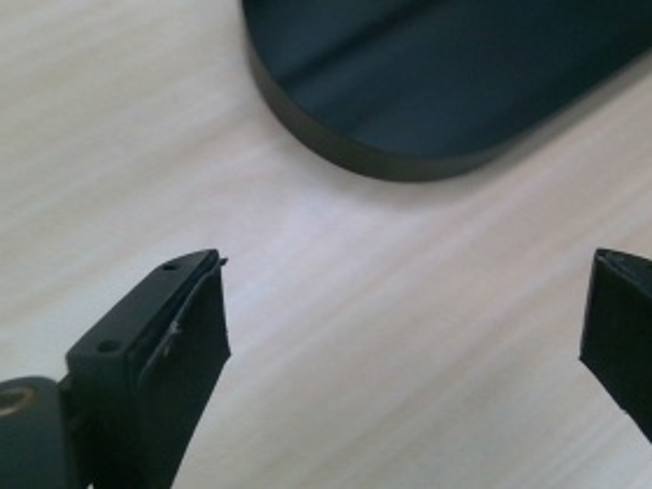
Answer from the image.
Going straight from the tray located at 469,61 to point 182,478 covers 22 centimeters.
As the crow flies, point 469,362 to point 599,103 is 15 centimeters.
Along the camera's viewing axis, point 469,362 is 21 centimeters out.
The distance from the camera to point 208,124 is 22 centimeters.
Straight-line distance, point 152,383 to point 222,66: 19 centimeters.
